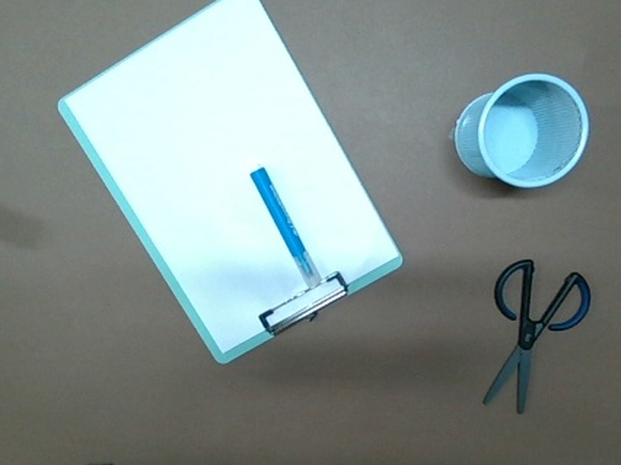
Suppose the photo fades out column by column, beginning on the right. Is the scissors gone before the middle of the picture?

yes

Sweeping your eyes across from the right edge, would the scissors be seen after or before the midpoint?

before

If a spotlight crossed the photo starting at the right edge, would it light the clipboard at pixel x=209, y=104 before or after lighting the centre?

after

